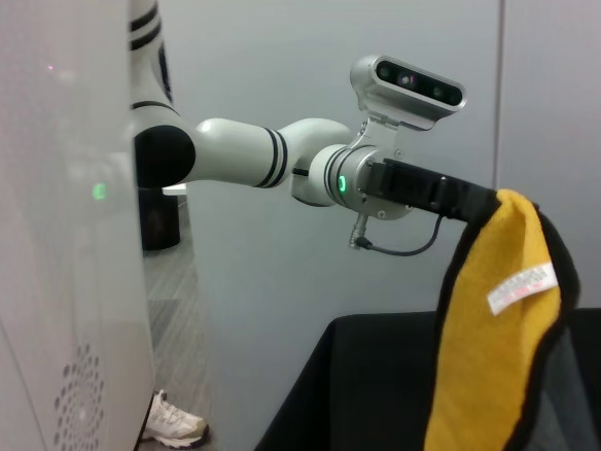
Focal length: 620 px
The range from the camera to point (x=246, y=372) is 891 mm.
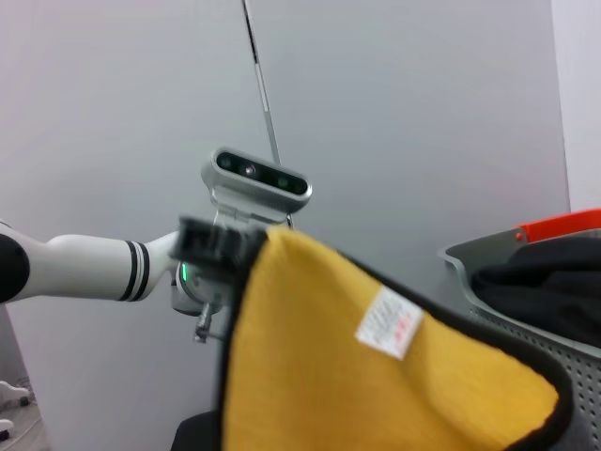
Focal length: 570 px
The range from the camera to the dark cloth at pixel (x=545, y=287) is 506 mm.
